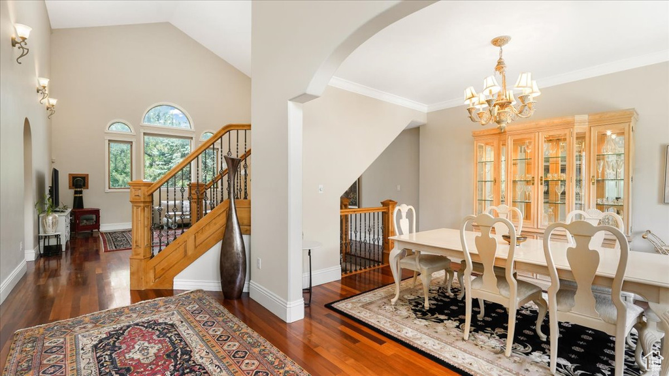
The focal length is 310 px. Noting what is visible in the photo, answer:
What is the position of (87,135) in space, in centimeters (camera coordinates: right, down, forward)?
(-601, -128, 751)

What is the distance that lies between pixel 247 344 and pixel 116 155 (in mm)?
7714

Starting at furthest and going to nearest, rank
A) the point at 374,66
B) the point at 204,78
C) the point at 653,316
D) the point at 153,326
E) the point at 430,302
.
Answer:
the point at 204,78
the point at 374,66
the point at 430,302
the point at 153,326
the point at 653,316

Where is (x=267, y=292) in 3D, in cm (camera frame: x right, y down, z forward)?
(-68, 106, 312)

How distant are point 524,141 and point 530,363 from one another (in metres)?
3.10

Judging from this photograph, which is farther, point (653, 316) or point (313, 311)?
point (313, 311)

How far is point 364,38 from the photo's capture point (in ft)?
7.22

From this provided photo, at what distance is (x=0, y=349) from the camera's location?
228cm

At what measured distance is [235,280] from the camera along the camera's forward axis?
3.38m

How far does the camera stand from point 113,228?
7.94 metres

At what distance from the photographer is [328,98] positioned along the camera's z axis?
413 centimetres

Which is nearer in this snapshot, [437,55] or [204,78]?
[437,55]

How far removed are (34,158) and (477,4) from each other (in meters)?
6.81

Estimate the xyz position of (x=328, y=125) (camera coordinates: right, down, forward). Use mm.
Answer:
(-83, -831, 4117)

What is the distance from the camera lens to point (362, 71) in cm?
399

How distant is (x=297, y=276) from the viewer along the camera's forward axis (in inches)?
113

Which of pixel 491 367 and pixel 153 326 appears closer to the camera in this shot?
pixel 491 367

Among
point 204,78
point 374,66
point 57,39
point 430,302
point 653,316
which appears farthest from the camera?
point 204,78

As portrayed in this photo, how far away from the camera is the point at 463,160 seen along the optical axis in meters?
5.16

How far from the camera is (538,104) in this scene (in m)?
4.38

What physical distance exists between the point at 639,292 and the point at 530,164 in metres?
2.66

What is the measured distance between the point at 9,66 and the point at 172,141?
5.07 meters

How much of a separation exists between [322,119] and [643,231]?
13.1 feet
